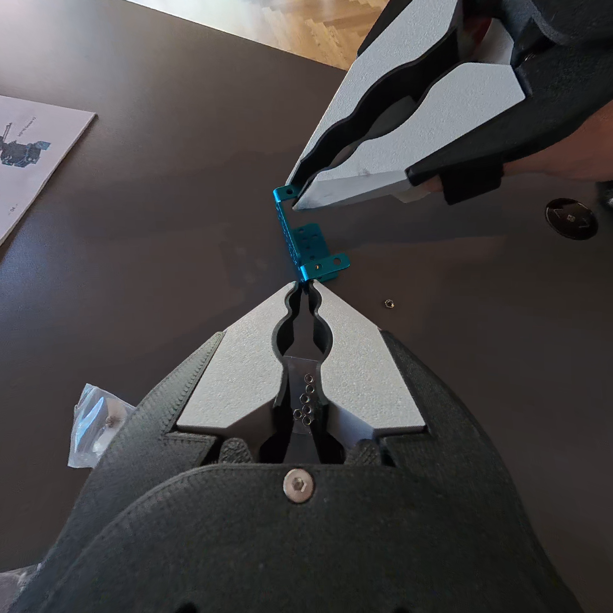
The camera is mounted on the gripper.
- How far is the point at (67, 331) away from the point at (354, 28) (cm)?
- About 295.5 cm.
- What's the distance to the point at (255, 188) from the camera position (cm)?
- Close to 19.2 cm.
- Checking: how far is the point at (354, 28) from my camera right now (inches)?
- It's about 80.3 in away.
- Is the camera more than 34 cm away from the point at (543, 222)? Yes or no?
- No
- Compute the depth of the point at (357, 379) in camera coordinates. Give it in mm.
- About 77 mm from the camera.
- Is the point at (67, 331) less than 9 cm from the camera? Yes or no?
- No
